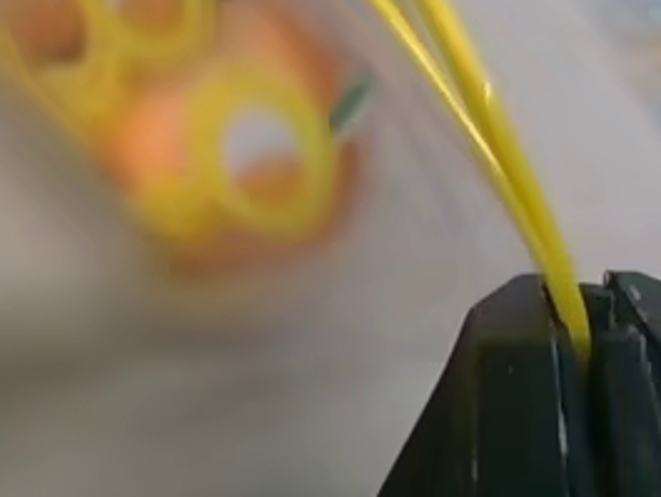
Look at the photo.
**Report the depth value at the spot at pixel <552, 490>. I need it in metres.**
0.064 metres.

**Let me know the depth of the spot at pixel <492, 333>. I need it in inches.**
3.1 inches.

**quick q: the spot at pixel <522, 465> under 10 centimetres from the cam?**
Yes.

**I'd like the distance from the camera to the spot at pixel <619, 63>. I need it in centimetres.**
33.6 centimetres.

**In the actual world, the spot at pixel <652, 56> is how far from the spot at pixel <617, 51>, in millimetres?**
21 millimetres.

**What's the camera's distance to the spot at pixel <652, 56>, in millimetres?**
352 millimetres.

